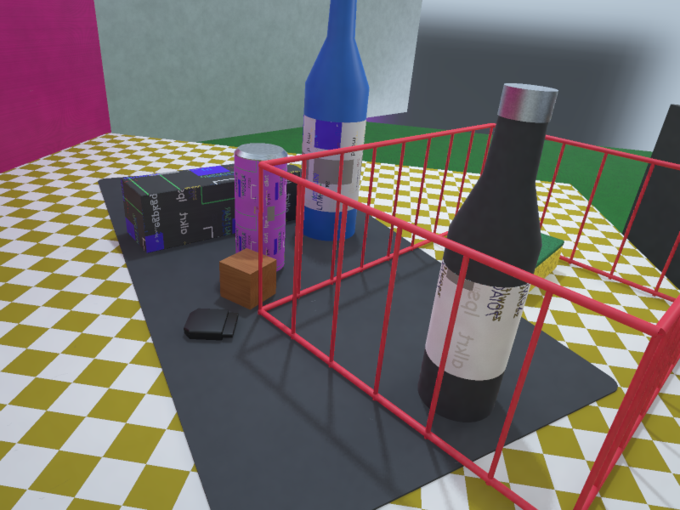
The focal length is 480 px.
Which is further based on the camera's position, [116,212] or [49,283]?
[116,212]

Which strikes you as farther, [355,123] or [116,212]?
[116,212]

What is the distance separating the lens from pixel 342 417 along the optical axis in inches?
13.62

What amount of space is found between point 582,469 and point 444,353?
0.430 feet

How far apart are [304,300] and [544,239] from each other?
30.4 cm

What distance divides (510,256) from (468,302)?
41 millimetres

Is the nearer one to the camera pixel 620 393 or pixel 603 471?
pixel 603 471

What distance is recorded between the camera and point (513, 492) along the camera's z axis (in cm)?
29.4

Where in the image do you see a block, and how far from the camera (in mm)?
(246, 278), 447 mm

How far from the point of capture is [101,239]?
572 millimetres

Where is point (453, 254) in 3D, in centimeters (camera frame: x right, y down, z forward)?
(7.4, 0.0, 31.1)

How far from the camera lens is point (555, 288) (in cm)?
23.7

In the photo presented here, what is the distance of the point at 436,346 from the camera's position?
0.341 m

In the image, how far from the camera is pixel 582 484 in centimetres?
31.3

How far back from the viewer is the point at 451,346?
32.9 cm

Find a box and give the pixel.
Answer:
(186, 206)

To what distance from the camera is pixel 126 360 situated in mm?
384

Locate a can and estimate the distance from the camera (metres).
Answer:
(249, 201), 0.476 metres

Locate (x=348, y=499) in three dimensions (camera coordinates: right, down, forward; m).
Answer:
(0.005, 0.147, 0.288)

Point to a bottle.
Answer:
(486, 290)

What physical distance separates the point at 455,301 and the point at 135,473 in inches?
8.73
